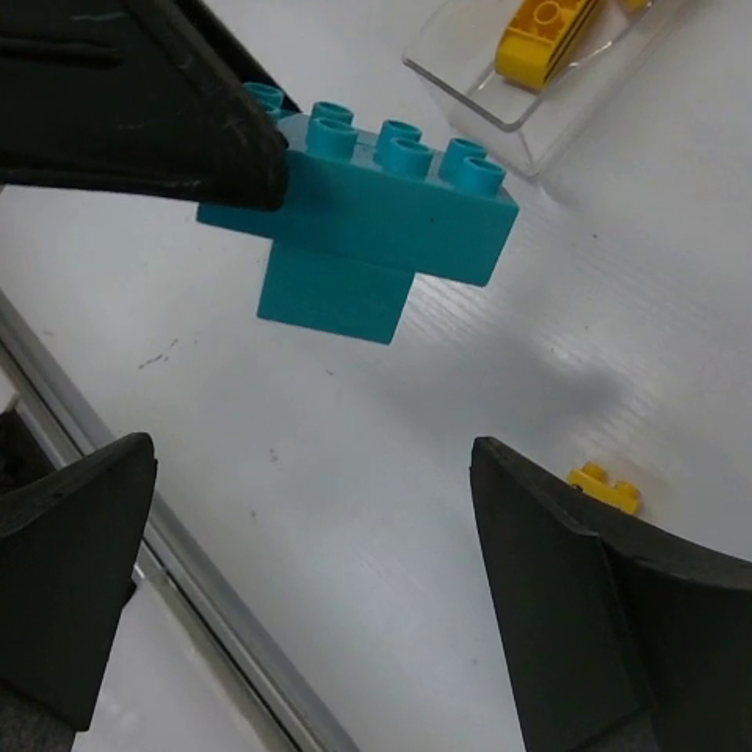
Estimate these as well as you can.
After a 90-degree counterclockwise rotation of the image, is the yellow-orange lego seen at (589, 478) positioned above or below the teal lego seen at (376, 202)?

above

Trimming the picture strip by strip from its top, does the yellow-orange lego seen at (589, 478) survive longer than the teal lego seen at (376, 202)?

yes

Is pulling the teal lego seen at (376, 202) to the left in the photo a way to move it away from the yellow-orange lego seen at (589, 478)?

yes

Suppose a leash fixed at the camera lets a toy go as far as the teal lego seen at (376, 202) at most. Could the toy get to the yellow-orange lego seen at (589, 478)?

no

Would a line sliding down from the top of the photo reach the yellow-orange lego seen at (589, 478) before the teal lego seen at (376, 202)?

no

If the teal lego seen at (376, 202) and the yellow-orange lego seen at (589, 478) were slid sideways until both sat on one line of sight from the camera, which would be hidden behind the other, the teal lego seen at (376, 202) or the yellow-orange lego seen at (589, 478)?

the yellow-orange lego

